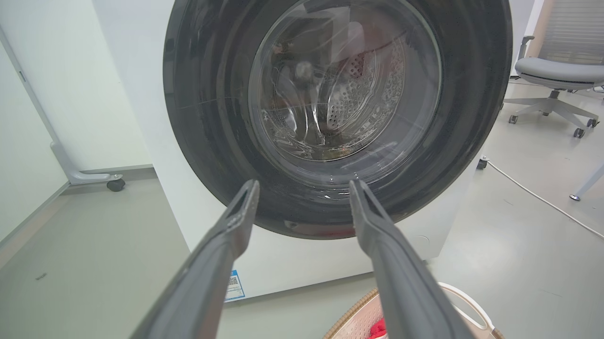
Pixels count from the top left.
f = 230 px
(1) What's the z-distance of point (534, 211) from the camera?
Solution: Approx. 91.4 cm
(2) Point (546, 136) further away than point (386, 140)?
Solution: Yes
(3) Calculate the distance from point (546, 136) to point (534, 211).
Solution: Approx. 116.0 cm
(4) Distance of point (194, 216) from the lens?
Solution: Approx. 41.9 cm
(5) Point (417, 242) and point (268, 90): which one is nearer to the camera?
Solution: Point (268, 90)
